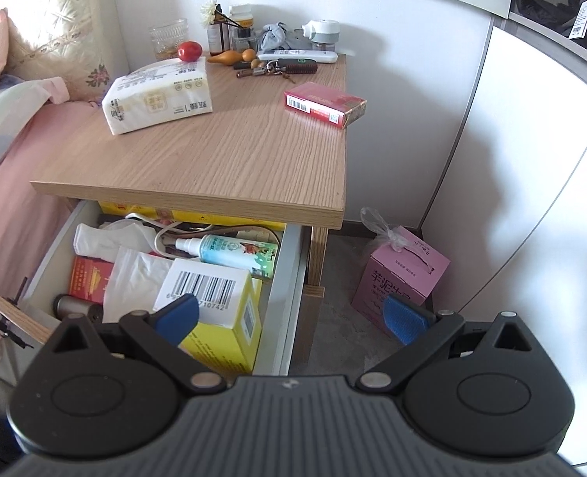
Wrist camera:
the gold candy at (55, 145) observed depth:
not in view
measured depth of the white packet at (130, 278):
29.7 cm
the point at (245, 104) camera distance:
34.4 cm
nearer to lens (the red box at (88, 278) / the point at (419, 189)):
the red box at (88, 278)
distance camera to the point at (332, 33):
43.7 cm
